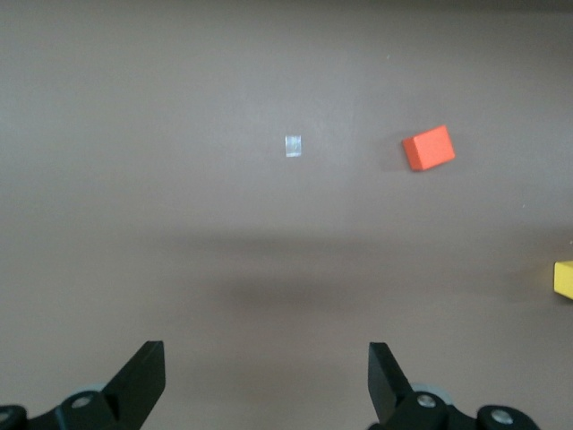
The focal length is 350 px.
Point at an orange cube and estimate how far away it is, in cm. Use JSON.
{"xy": [428, 148], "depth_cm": 48.8}
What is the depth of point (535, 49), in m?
0.517
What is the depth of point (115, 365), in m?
0.585
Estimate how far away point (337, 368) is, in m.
0.587
